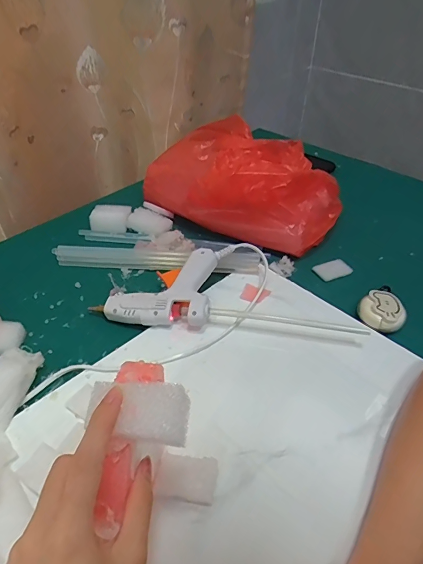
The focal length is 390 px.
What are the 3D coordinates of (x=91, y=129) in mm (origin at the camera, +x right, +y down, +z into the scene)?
(-218, -276, 712)

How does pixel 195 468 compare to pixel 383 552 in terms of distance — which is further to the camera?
pixel 195 468

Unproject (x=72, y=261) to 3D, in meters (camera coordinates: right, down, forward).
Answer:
(-0.187, -0.027, 0.528)

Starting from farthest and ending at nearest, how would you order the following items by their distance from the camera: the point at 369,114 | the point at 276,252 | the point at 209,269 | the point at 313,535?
the point at 369,114 → the point at 276,252 → the point at 209,269 → the point at 313,535

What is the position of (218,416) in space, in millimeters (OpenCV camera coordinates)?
(6, 123, 362)

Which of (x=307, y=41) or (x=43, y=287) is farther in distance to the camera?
(x=307, y=41)

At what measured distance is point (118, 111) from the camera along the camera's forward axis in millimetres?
704

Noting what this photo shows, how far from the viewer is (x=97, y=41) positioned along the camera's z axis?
0.627m

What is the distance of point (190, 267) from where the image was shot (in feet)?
1.535

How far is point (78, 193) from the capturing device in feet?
2.476

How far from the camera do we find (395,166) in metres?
1.088

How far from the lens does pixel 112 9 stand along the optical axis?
59.4cm

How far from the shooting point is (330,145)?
3.878ft

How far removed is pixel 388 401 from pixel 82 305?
0.350 m

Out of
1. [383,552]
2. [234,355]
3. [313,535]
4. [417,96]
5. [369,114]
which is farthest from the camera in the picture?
[369,114]

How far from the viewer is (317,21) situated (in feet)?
3.317

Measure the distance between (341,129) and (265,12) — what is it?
1.191ft

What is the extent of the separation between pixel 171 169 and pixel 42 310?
0.819 feet

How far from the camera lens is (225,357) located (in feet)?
1.355

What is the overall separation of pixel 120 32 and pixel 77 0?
72 millimetres

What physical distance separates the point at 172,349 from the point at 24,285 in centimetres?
22.3

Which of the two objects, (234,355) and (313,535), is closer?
(313,535)

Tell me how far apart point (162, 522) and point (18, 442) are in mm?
144
